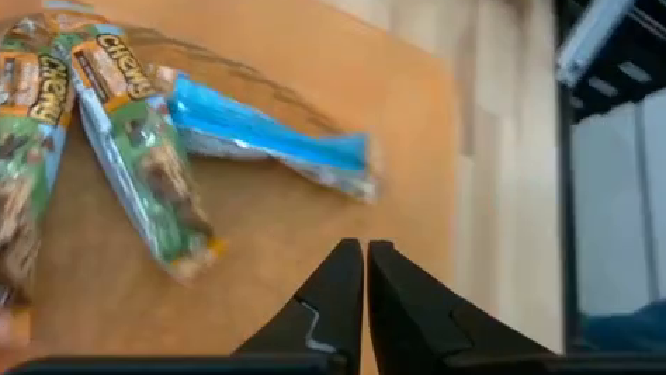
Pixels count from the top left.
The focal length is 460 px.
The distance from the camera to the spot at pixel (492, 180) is 34.8 centimeters.
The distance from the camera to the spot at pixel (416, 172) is 31.4 centimeters.
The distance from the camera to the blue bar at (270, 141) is 22.8 centimeters.
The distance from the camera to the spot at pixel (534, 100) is 39.6 centimeters.
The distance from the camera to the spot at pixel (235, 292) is 23.1 centimeters.
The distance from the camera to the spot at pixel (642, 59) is 52.1 centimeters.
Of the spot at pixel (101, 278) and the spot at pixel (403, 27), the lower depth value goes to the spot at pixel (101, 278).
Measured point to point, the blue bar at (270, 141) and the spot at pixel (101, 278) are 10.1 centimeters apart.
